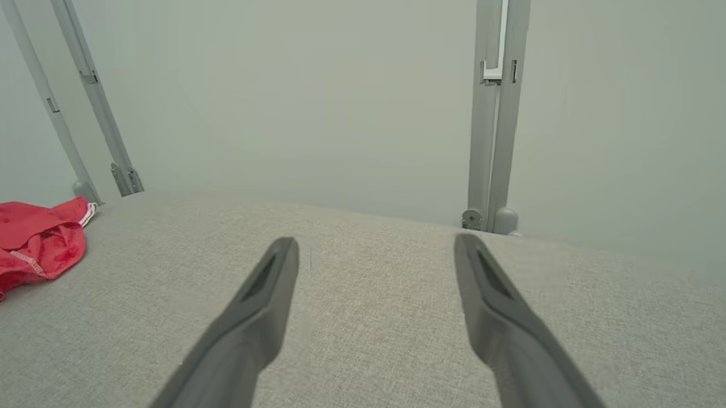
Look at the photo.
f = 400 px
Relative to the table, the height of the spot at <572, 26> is 18 cm.
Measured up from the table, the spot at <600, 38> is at 16 cm.
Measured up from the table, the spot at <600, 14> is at 20 cm.
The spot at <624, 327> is 0 cm above the table.
